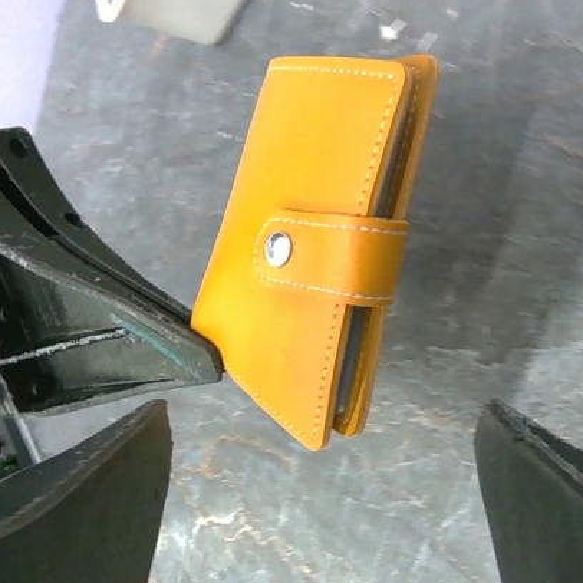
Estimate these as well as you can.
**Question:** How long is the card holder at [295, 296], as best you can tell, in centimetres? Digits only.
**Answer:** 10.0

